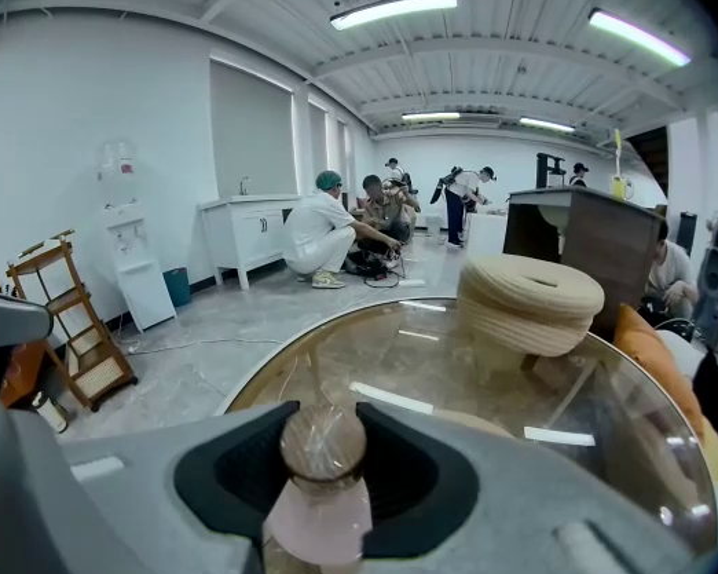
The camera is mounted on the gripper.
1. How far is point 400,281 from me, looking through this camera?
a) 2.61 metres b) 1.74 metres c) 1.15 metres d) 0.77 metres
b
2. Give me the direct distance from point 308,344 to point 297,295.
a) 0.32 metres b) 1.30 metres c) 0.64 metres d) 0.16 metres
b
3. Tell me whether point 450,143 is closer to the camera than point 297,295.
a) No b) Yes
a
